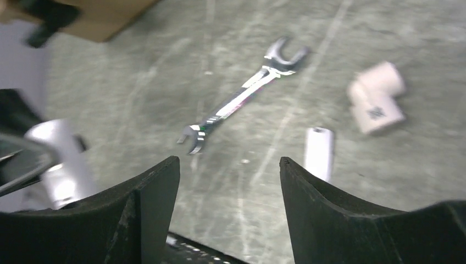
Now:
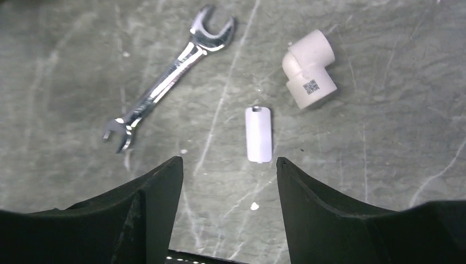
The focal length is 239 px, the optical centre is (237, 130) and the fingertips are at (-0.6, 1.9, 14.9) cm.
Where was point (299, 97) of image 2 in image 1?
[363, 122]
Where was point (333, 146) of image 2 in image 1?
[394, 175]
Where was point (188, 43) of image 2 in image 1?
[262, 66]
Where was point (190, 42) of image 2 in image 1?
[264, 66]
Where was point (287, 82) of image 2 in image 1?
[351, 108]
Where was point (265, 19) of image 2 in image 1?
[336, 50]
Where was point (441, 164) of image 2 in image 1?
out of view
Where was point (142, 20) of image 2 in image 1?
[226, 46]
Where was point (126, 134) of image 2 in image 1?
[197, 139]
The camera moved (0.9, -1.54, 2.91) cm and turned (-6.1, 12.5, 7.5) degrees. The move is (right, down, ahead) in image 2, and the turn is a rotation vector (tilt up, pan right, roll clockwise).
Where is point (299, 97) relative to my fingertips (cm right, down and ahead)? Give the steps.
Same point in image 1: (363, 122)
Lens distortion: small, but the shift is too small to rely on once the turn is undone
Depth by eye ~ 21.6 cm
Right of the camera ~ 5.7 cm
Down from the camera ~ -3.1 cm
From the fingertips = (right, down, depth) - fingertips = (5.7, -3.1, 21.6) - (-0.6, 1.9, 14.9) = (6.3, -5.0, 6.7) cm
Between the fingers? no
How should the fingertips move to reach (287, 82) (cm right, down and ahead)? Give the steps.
Same point in image 1: (351, 108)
Lens distortion: small
With the camera's turn undone = (351, 108) rotated by (6.1, -12.5, -7.5) degrees = (289, 74)
Parallax in y = 74 - 82 = -8 px, too small to triangulate
Depth by eye ~ 22.6 cm
Right of the camera = (x - centre x) * depth / focal length = (287 - 237) * 22.6 / 239 = 4.7 cm
Down from the camera = (y - centre y) * depth / focal length = (82 - 130) * 22.6 / 239 = -4.5 cm
From the fingertips = (right, down, depth) - fingertips = (4.7, -4.5, 22.6) - (-0.6, 1.9, 14.9) = (5.3, -6.4, 7.7) cm
Between the fingers? no
